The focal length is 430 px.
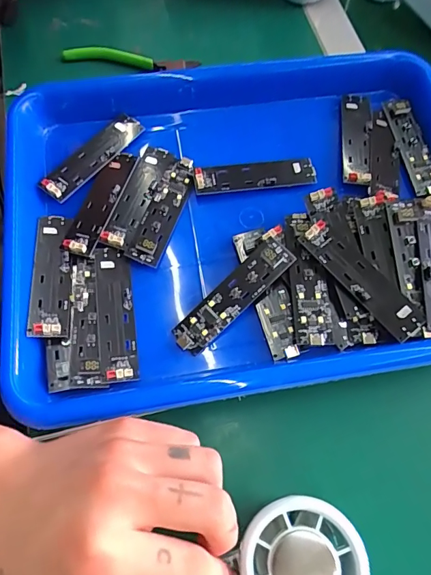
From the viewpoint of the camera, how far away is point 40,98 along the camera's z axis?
1.070 feet

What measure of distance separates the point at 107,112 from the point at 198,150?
9.3 centimetres

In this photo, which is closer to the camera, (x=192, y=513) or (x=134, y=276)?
(x=192, y=513)

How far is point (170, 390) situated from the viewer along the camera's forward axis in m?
0.243

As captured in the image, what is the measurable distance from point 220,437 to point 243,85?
26.9 centimetres

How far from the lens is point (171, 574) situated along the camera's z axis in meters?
0.175

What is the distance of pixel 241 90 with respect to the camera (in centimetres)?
34.9

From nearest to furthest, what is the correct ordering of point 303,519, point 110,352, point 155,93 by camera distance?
point 303,519
point 110,352
point 155,93

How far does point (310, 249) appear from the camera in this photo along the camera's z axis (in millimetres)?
283

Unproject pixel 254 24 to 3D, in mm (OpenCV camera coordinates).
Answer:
(40, -275, 450)

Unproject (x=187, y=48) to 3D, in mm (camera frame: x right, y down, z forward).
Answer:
(-28, -237, 425)

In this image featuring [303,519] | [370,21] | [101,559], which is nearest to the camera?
[101,559]

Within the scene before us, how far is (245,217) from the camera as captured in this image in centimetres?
31.7

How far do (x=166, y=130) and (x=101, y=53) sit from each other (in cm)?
10.8

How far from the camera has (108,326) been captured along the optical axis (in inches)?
10.72

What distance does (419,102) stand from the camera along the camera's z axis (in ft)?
1.133

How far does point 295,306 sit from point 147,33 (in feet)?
1.071

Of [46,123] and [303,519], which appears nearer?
[303,519]

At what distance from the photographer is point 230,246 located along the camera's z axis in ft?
1.003

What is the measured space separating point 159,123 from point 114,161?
0.060 m

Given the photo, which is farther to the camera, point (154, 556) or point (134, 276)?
point (134, 276)

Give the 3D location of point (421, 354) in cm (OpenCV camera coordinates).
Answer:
(12.2, 4.0, 25.5)

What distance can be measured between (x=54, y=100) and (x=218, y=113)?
0.129 m
